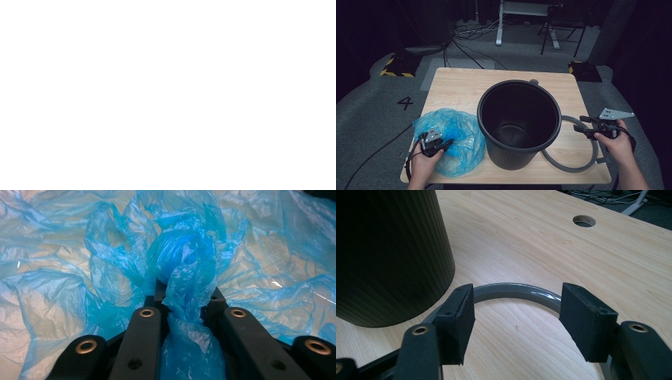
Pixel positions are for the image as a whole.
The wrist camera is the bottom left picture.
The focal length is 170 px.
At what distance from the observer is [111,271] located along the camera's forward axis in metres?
0.140

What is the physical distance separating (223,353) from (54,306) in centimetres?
12.1

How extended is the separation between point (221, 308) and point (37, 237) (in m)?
0.184

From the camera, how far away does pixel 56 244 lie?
0.542 feet

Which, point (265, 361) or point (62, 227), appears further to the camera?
point (62, 227)

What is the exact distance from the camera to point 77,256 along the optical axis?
0.527 feet

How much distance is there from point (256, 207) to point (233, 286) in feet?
0.347

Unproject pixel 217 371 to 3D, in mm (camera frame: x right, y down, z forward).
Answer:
(21, 37, 72)

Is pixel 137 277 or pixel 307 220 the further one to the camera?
pixel 307 220

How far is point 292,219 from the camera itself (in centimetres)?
18.4

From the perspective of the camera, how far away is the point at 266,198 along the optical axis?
0.190m

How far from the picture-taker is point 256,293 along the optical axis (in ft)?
0.466

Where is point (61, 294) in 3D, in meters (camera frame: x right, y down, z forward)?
(-0.083, 0.008, 0.133)

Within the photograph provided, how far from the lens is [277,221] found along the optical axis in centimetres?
18.5

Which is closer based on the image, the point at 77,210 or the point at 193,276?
the point at 193,276

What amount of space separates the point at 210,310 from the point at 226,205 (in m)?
0.154

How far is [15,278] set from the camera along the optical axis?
0.138 meters
